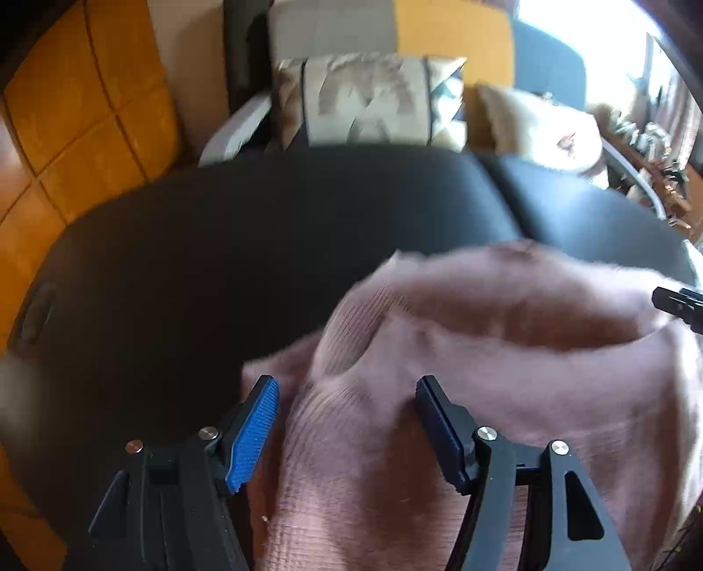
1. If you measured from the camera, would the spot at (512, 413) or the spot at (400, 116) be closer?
The spot at (512, 413).
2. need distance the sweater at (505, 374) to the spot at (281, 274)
Around 167 millimeters.
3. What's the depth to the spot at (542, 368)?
Around 116 millimeters.
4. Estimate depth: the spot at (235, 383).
Around 158 millimeters.
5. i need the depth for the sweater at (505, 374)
Around 118 millimeters.
